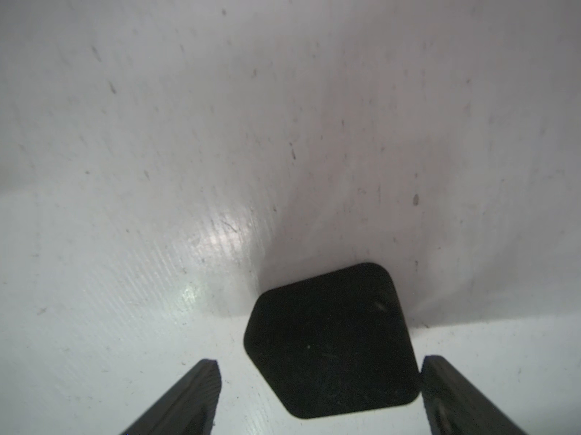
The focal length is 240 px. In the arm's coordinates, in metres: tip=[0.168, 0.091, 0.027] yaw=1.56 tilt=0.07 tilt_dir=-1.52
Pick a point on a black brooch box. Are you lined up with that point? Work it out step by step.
Black brooch box: at (330, 339)
Where the gripper would land: (306, 366)
Offset right in the picture: about 0.008 m
Offset up in the picture: about 0.022 m
Picture right, in the arm's axes = (cos(yaw), sin(yaw)) = (cos(1.56), sin(1.56)) = (0.011, 1.000)
Picture up, in the arm's axes = (-sin(yaw), cos(yaw)) = (-1.000, 0.011)
Move = offset right * picture right + offset up * picture up = 0.008 * (0.011, 1.000) + 0.022 * (-1.000, 0.011) = (-0.022, 0.008) m
Goal = tip + move = (0.168, 0.091) + (-0.022, 0.008) = (0.146, 0.099) m
Length of the move = sqrt((-0.022)^2 + 0.008^2) = 0.023 m
Lined up (within 0.02 m)? 0.023 >= 0.02, so no
